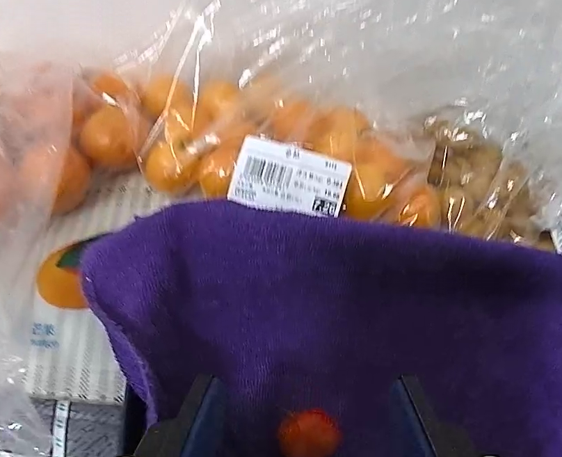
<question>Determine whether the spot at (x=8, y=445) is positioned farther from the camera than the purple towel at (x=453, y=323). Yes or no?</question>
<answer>no</answer>
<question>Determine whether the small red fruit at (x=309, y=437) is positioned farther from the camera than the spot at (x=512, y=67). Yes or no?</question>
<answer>no</answer>
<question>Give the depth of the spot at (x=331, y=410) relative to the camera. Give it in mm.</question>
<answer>Estimated at 164 millimetres.</answer>
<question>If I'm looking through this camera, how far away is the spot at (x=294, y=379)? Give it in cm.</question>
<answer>17.0 centimetres from the camera.</answer>
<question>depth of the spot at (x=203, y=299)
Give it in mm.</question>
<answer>Approximately 173 millimetres.</answer>
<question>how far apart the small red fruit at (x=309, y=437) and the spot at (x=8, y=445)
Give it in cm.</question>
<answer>I'd say 12.1 centimetres.</answer>
